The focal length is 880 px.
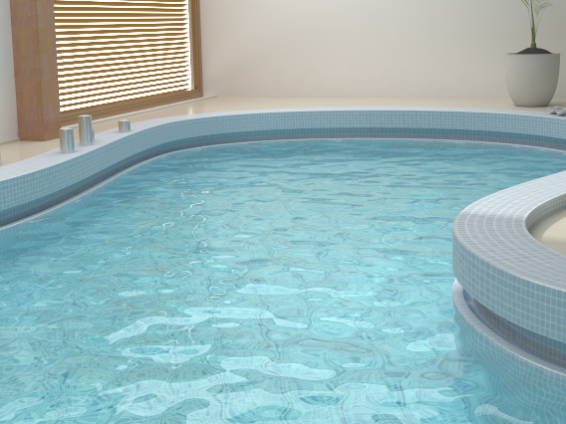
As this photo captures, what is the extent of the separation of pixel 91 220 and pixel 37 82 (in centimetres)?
275

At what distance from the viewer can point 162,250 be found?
5.38 meters

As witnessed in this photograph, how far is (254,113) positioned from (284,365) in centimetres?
667

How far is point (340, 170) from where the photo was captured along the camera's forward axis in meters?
8.04

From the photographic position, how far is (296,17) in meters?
12.6

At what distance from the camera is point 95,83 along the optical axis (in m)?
10.8

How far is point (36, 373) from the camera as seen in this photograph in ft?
11.6

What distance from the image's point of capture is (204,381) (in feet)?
11.2

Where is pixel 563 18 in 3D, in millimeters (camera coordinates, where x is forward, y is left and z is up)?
(11425, -3673, 2536)

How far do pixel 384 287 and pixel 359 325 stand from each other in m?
0.60

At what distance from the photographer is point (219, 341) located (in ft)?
12.6

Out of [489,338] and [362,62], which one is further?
[362,62]

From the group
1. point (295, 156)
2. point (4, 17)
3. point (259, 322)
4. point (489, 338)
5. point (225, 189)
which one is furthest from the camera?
point (295, 156)

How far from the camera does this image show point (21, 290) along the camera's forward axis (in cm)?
464

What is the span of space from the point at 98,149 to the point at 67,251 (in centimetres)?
219

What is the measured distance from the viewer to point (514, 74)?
1066 centimetres

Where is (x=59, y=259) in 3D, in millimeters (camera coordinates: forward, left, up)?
(5225, 1315, -276)

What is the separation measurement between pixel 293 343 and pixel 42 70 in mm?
5537

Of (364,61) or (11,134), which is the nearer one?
(11,134)

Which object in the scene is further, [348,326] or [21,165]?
[21,165]

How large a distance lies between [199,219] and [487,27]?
697 cm

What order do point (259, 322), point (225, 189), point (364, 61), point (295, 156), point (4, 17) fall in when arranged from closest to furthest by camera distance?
1. point (259, 322)
2. point (225, 189)
3. point (4, 17)
4. point (295, 156)
5. point (364, 61)

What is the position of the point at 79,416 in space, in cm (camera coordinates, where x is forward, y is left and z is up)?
(315, 71, -71)
